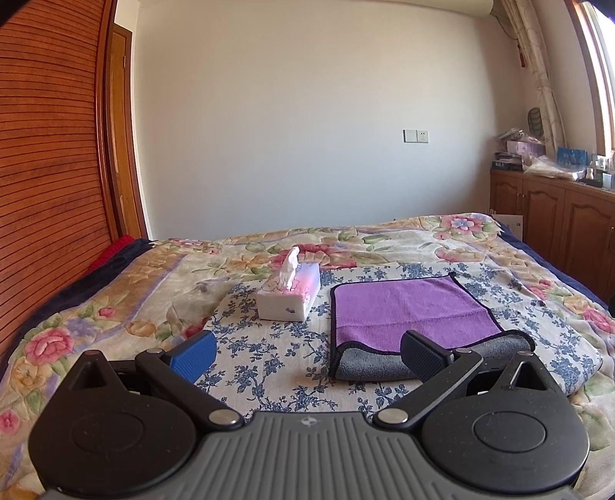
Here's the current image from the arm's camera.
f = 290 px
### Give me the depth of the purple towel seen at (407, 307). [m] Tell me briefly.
The camera is separated from the purple towel seen at (407, 307) by 0.489 m.

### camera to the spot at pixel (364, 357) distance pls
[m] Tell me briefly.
The spot at pixel (364, 357) appears at a camera distance of 0.346 m.

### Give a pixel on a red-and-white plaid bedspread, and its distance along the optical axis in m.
There isn't a red-and-white plaid bedspread in this view.

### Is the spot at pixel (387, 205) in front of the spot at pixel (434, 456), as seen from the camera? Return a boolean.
false

